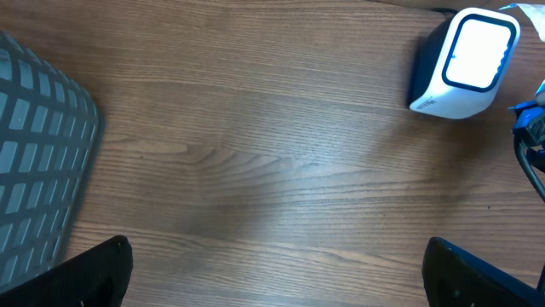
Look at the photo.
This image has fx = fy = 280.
Prompt: How far past the fingertips, in the pointing direction, is the grey plastic basket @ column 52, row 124?
Response: 18.5 centimetres.

Prompt: side-to-side offset of the grey plastic basket from fingertips
Response: 22.0 centimetres to the left.

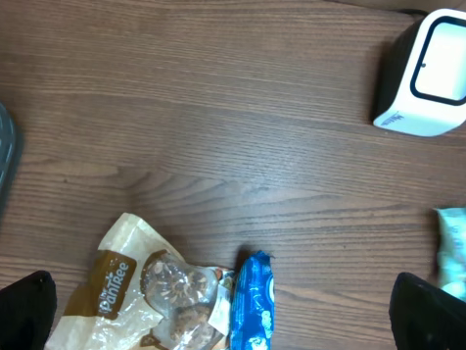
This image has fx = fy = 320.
Prompt: How far past the fingertips, in the pointing direction, is the blue Oreo pack?
Response: 18.3 centimetres.

Prompt: side-to-side offset of the packet @ column 149, row 307 from fingertips
Response: 7.7 centimetres to the left.

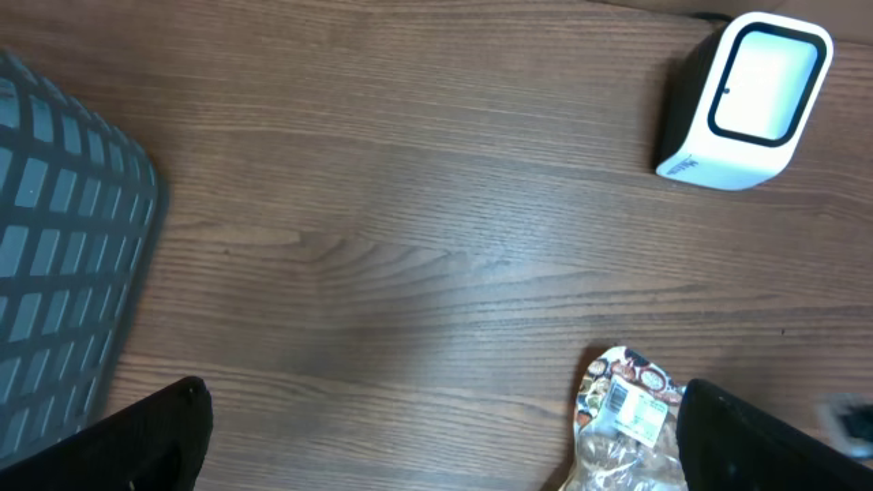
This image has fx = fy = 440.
Prompt: How far past the fingertips, in the pointing direction, is the grey plastic basket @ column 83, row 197?
Response: 18.5 centimetres.

Prompt: side-to-side offset of the grey plastic basket from fingertips
Response: 21.9 centimetres to the left.

